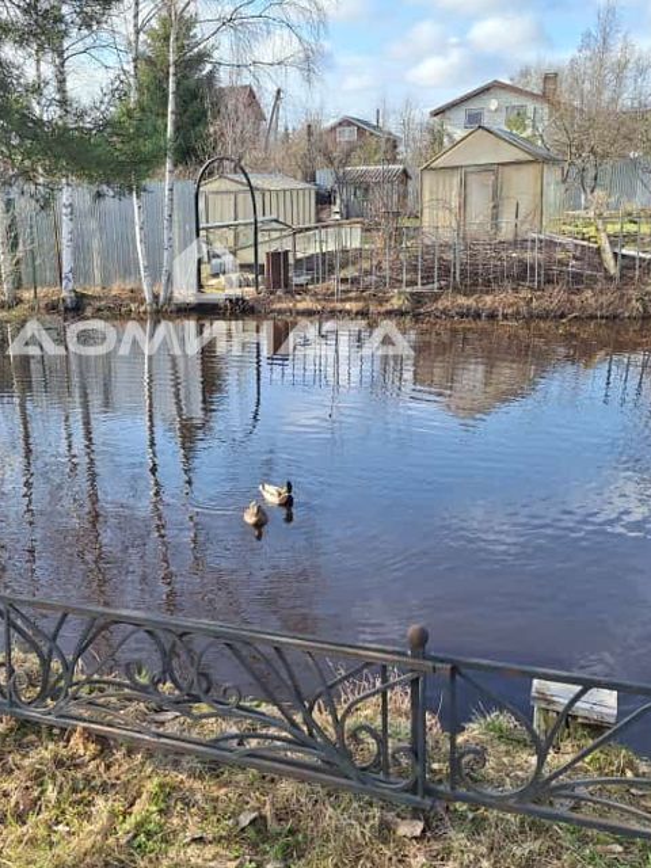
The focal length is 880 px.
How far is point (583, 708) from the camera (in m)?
3.768
